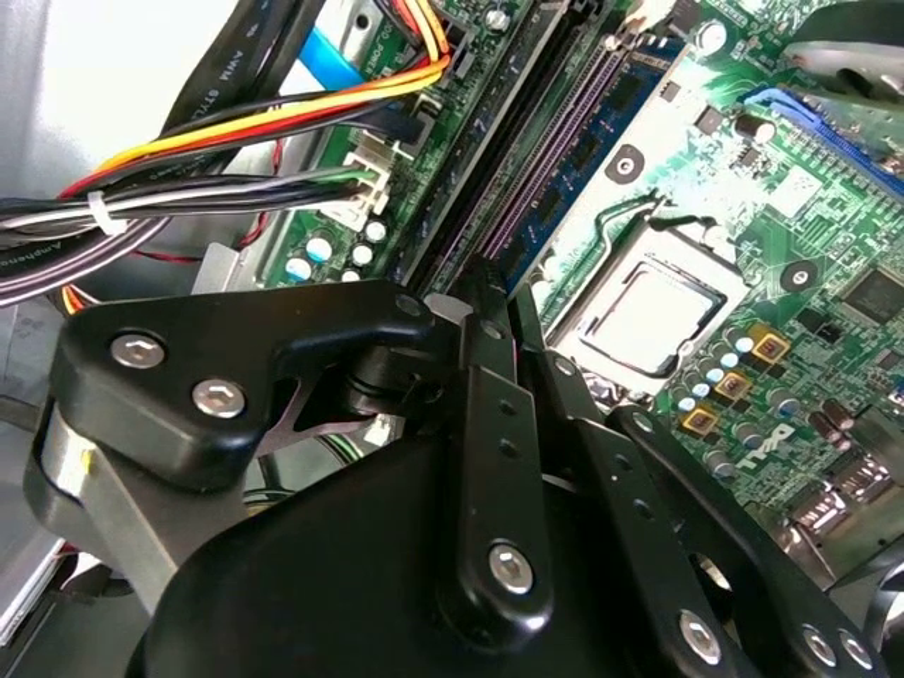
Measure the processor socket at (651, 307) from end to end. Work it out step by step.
Actual size ≈ 5.4 cm
Endpoints: (601, 375), (699, 244)
Apparent size = √((699 − 601)² + (375 − 244)²) = 164 px
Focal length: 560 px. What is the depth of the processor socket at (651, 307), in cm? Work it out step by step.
Depth = focal length × actual size / apparent size = 560 × 5.4 / 164 = 18.4 cm
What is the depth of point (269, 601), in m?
0.058
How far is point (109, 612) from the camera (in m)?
0.211
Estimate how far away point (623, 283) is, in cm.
18.1
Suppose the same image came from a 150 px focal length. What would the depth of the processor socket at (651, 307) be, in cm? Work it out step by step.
Depth = focal length × actual size / apparent size = 150 × 5.4 / 164 = 4.9 cm
